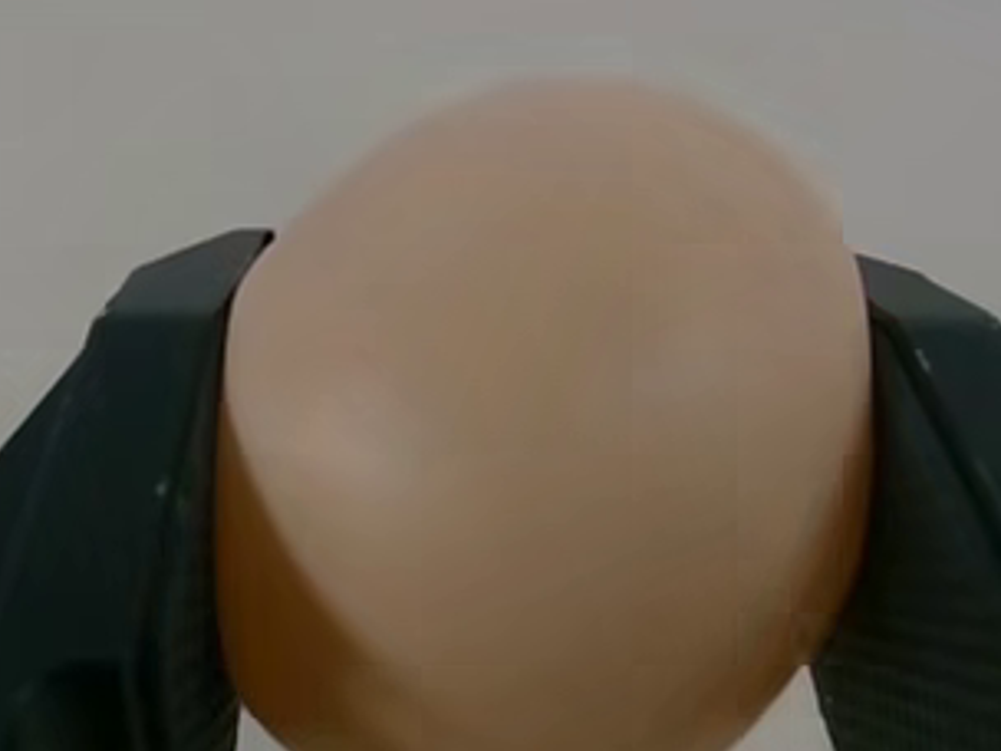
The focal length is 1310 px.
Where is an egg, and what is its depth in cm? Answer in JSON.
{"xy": [538, 456], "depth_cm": 6.6}
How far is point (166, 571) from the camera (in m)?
0.06
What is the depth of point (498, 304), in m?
0.07
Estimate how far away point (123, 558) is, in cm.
6.2
